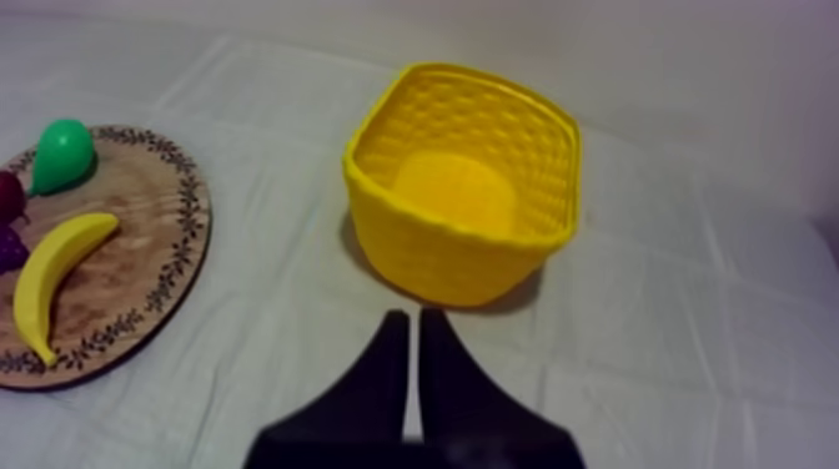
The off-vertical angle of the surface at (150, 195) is 78 degrees.
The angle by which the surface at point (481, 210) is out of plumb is 89 degrees.
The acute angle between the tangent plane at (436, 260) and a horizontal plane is 83 degrees.
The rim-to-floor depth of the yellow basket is 10.6 cm.
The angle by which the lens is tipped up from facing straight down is 41 degrees.
